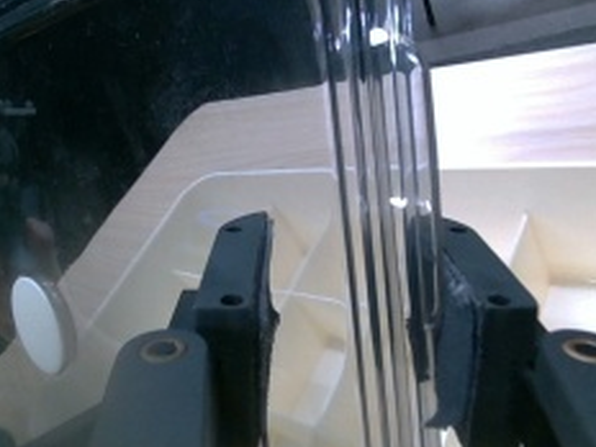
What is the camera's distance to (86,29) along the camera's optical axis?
0.189 metres

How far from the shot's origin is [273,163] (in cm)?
16.2

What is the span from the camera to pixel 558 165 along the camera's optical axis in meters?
0.229

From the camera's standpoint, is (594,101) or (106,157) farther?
(594,101)

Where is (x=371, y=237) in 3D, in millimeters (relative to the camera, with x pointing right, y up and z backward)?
(11, -2, -88)

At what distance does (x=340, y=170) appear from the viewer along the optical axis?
89mm

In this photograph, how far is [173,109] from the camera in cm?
17.9

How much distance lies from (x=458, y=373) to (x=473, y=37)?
162.6 centimetres

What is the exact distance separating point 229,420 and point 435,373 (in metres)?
0.033

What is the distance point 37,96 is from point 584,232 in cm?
23.6

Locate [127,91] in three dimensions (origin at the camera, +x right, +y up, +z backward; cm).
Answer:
(-5.8, 4.5, -18.8)

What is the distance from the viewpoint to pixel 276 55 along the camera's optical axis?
144 millimetres

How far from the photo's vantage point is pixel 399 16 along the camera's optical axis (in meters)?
0.085

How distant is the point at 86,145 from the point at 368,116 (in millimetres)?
153

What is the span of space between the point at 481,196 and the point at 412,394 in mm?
194

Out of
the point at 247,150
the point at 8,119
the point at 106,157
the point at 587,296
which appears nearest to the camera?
the point at 247,150

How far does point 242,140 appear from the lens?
167mm

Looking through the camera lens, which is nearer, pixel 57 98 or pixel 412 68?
pixel 412 68

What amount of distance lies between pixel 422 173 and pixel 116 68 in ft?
0.445

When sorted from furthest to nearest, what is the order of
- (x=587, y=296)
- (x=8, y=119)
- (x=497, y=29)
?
1. (x=497, y=29)
2. (x=587, y=296)
3. (x=8, y=119)

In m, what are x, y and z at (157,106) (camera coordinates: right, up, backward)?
(-0.046, 0.038, -0.182)

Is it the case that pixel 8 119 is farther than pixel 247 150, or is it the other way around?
pixel 8 119

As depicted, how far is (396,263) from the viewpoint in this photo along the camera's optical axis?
0.087 metres
